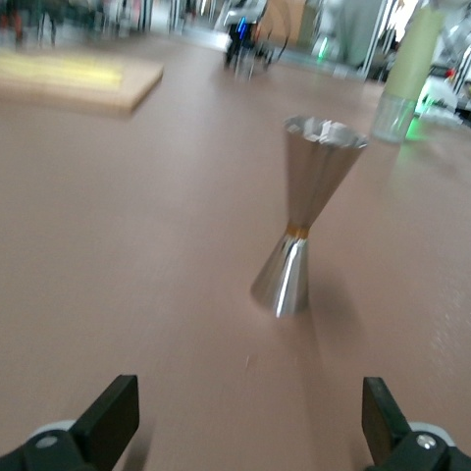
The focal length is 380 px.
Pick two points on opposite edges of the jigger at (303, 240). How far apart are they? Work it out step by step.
True span: about 12.1 cm
Endpoints: (288, 314), (328, 121)
Span in the image = sqrt((328 - 288)^2 + (314 - 121)^2) = 197 px
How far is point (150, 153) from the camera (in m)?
0.429
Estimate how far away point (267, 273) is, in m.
0.252
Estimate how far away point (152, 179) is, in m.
0.375
